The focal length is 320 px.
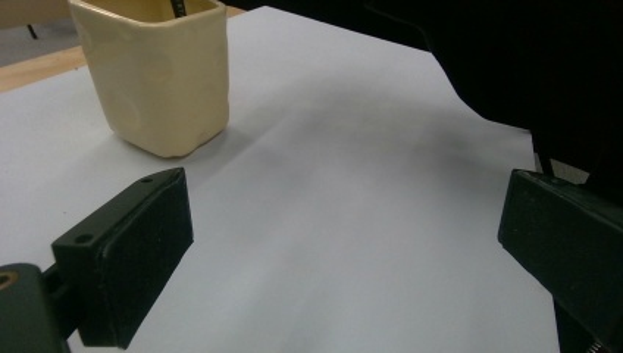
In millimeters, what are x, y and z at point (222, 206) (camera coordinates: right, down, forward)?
(-67, 23, 240)

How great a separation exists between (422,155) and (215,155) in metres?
0.202

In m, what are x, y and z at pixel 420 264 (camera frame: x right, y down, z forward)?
(0.077, 0.062, 0.225)

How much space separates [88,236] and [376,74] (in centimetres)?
44.3

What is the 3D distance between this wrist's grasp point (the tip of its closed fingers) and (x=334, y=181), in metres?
0.166

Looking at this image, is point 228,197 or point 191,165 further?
point 191,165

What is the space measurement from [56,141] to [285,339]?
252mm

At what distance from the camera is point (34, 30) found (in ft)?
6.025

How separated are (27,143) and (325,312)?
27.7 cm

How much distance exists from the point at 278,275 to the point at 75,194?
0.160 metres

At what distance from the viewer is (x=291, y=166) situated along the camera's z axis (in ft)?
0.933

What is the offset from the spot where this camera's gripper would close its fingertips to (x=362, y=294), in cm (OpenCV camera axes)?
(2.2, 7.3, 9.0)

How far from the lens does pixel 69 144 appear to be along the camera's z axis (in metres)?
0.267

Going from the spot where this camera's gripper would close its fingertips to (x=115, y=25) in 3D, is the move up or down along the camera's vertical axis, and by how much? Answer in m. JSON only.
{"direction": "up", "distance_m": 0.096}

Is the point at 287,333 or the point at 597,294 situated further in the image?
the point at 287,333

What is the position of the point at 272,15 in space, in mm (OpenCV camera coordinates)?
(-72, -295, 582)

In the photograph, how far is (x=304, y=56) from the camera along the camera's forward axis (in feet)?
1.532

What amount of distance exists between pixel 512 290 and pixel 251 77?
0.347 m

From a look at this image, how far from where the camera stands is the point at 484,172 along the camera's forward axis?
314 mm

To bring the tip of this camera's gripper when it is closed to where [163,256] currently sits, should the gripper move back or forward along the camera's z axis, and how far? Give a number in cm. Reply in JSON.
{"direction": "back", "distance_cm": 2.9}

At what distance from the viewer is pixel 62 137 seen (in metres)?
0.273

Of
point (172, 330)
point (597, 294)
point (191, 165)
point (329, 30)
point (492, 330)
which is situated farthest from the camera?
point (329, 30)

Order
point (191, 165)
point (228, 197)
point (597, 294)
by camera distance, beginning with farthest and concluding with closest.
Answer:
1. point (191, 165)
2. point (228, 197)
3. point (597, 294)

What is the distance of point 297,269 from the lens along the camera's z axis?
20.9 centimetres

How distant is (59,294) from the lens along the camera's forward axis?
0.190 ft

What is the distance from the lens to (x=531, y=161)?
0.341 meters

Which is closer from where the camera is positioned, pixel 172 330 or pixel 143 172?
pixel 172 330
